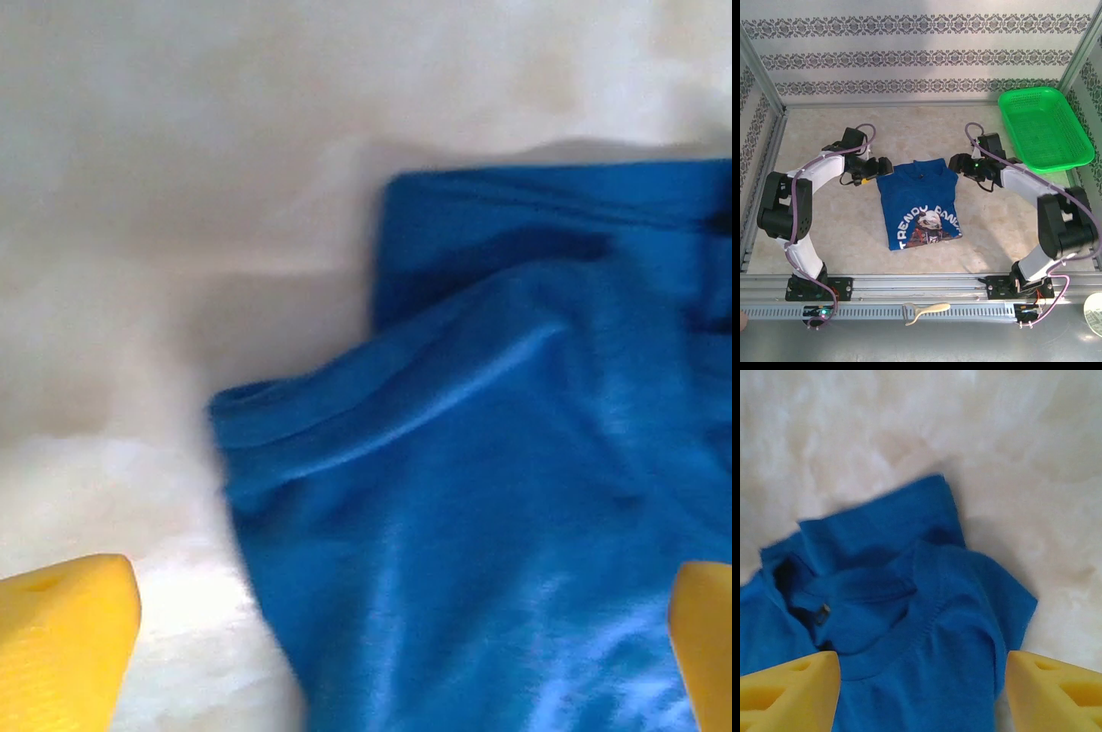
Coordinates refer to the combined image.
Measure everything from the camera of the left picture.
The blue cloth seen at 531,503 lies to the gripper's right.
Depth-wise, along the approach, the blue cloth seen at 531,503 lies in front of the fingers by 52mm.
